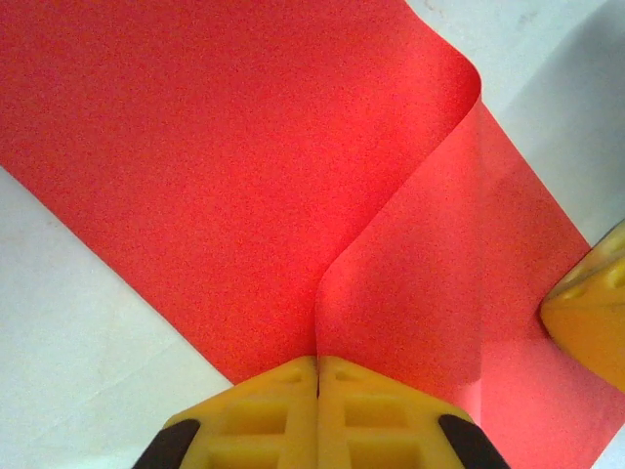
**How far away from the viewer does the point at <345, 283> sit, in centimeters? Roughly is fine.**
9 cm

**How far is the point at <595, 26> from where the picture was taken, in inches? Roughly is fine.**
5 in

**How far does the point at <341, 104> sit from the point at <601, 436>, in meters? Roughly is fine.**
0.13 m

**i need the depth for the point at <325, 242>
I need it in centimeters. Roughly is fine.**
10 cm

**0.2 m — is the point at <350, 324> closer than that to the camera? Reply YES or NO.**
YES

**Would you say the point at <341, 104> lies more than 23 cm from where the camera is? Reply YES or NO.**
NO

